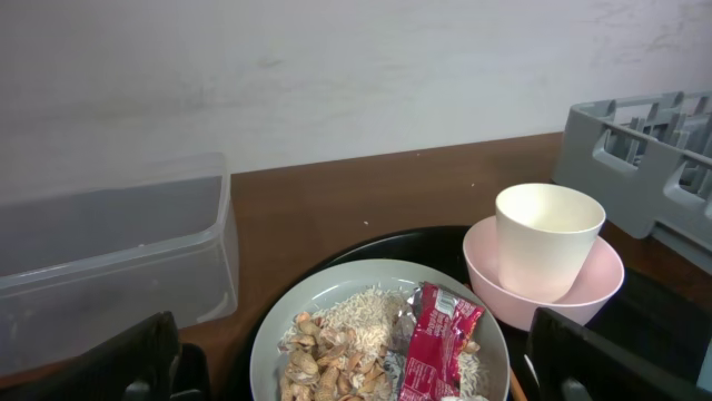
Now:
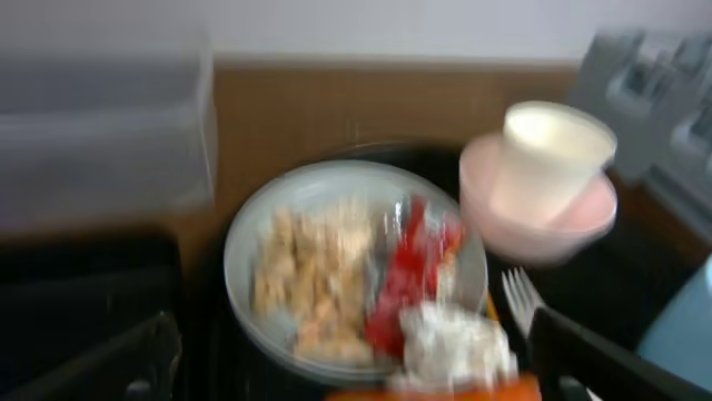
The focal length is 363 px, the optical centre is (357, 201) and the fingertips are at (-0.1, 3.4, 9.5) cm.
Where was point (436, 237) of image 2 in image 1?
[451, 324]
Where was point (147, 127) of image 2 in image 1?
[175, 251]
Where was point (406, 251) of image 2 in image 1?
[423, 342]
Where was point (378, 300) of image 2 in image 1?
[401, 398]
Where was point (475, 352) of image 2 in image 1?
out of view
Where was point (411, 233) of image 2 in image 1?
[425, 323]
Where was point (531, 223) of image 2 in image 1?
[544, 297]
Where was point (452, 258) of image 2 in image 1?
[470, 345]
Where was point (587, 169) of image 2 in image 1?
[585, 239]
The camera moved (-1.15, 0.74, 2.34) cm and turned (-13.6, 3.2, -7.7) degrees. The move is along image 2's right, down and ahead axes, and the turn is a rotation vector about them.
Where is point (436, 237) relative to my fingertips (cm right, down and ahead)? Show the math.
In image 1: (451, 324)
Lens distortion: small
Corrected for the turn = (451, 324) rotated by (13.6, -3.2, 7.7) degrees = (415, 242)
Shift in x = 415 - 436 = -21 px
Pixels from centre = 415 - 357 = 58 px
Depth = (focal length × move right - pixels from centre × move ahead) / shift = (363 × (-1.15) - 58 × 2.34) / (-21) = (-417.45 - 135.72) / (-21) = -553.17 / (-21) = 26.3 cm
Right of the camera = (x - centre x) × depth / focal length = (436 - 357) × 26.3 / 363 = 5.7 cm
Down from the camera = (y - centre y) × depth / focal length = (237 - 201) × 26.3 / 363 = 2.6 cm
From the fingertips = (right, down, depth) - fingertips = (5.7, 2.6, 26.3) - (-0.1, 3.4, 9.5) = (5.8, -0.8, 16.8) cm
Is that point where the fingertips would close? no
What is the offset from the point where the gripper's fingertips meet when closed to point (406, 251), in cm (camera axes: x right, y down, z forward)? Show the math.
In image 1: (423, 342)
Lens distortion: small
Corrected for the turn = (423, 342) rotated by (13.6, -3.2, 7.7) degrees = (386, 255)
Shift in x = 386 - 406 = -20 px
Pixels from centre = 386 - 357 = 29 px
Depth = (focal length × move right - pixels from centre × move ahead) / shift = (363 × (-1.15) - 29 × 2.34) / (-20) = (-417.45 - 67.86) / (-20) = -485.31 / (-20) = 24.3 cm
Right of the camera = (x - centre x) × depth / focal length = (406 - 357) × 24.3 / 363 = 3.3 cm
Down from the camera = (y - centre y) × depth / focal length = (251 - 201) × 24.3 / 363 = 3.3 cm
From the fingertips = (right, down, depth) - fingertips = (3.3, 3.3, 24.3) - (-0.1, 3.4, 9.5) = (3.4, -0.1, 14.8) cm
Is that point where the fingertips would close? no
